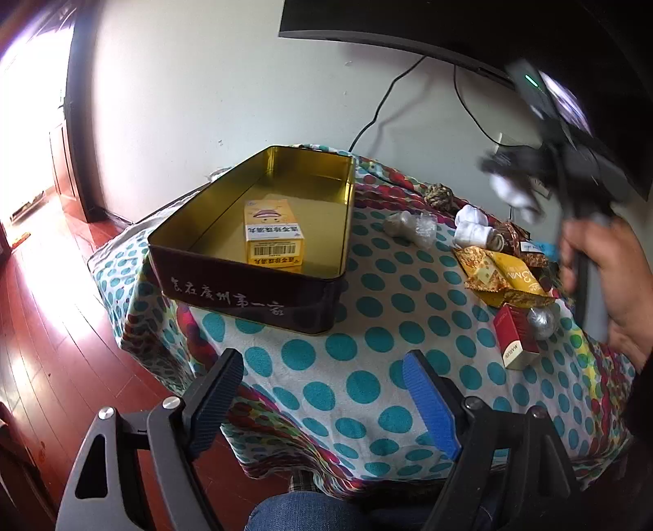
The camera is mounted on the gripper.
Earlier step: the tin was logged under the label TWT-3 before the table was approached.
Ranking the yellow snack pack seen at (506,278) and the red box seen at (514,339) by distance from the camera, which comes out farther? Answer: the yellow snack pack
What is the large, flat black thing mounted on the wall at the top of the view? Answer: A TV screen
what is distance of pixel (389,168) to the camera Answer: 480 mm
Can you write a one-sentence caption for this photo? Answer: A gripper faces a table with a dotted cloth, where an open metal tin and assorted small items sit, while a hand holds a dark device on the right.
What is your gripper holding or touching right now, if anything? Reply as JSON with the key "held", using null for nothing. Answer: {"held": null}
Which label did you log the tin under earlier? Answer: The tin was logged under the label TWT-3.
